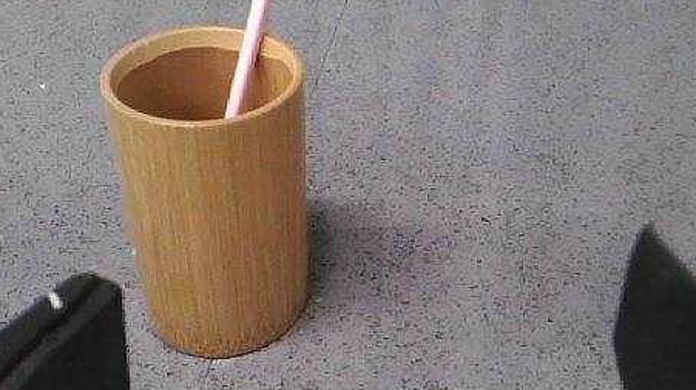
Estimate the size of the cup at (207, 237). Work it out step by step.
Actual size: about 15.0 cm
Opposite edges: (200, 28), (212, 356)
Apparent size = sqrt((212 - 200)^2 + (356 - 28)^2) = 328 px
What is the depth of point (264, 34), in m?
0.340
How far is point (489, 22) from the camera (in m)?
0.635
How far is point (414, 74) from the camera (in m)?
0.564
